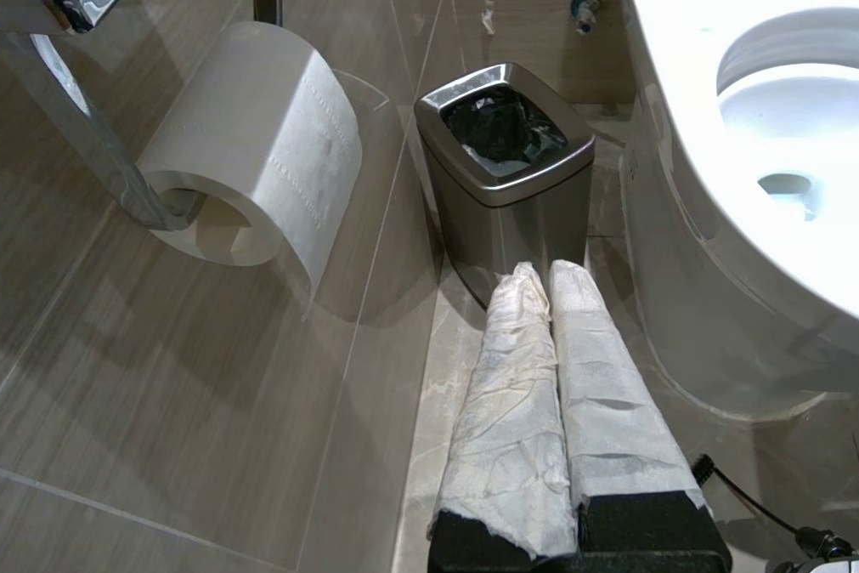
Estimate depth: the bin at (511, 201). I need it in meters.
0.666 meters.

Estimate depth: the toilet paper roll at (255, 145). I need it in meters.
0.238 meters.

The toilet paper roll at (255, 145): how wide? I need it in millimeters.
97 millimeters.

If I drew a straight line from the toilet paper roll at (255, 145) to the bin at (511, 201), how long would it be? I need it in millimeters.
450 millimeters.

